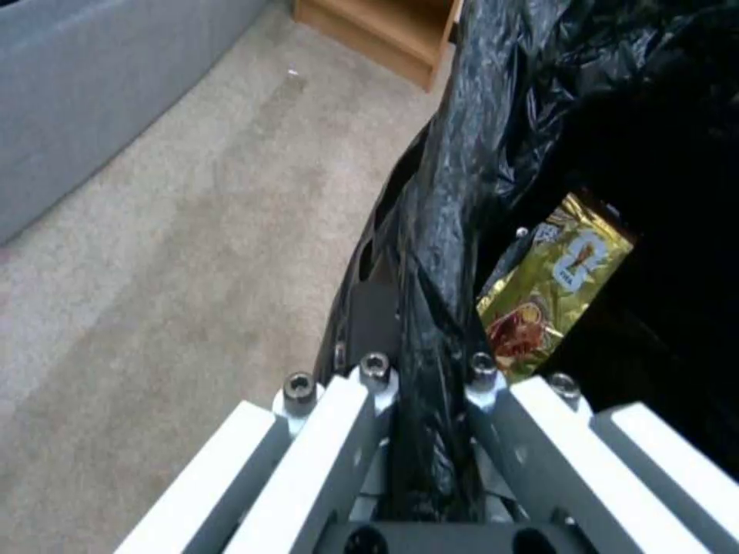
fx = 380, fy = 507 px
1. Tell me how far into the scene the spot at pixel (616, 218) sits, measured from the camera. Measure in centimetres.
22.2 cm.
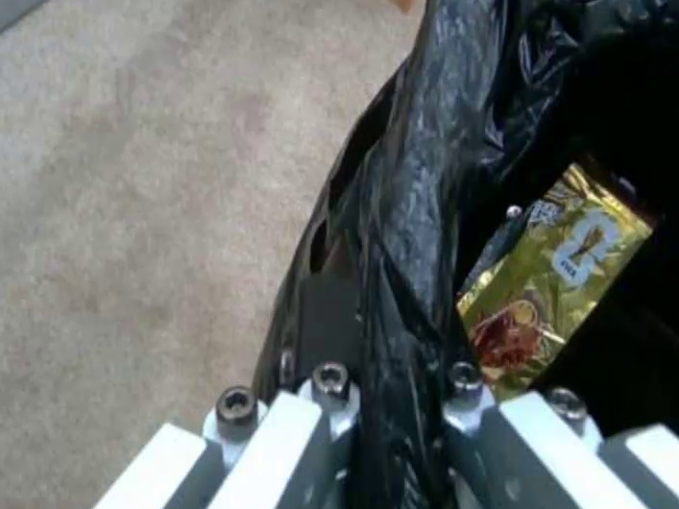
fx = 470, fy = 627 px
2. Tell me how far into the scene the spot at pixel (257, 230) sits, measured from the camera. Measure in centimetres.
54.4 cm.
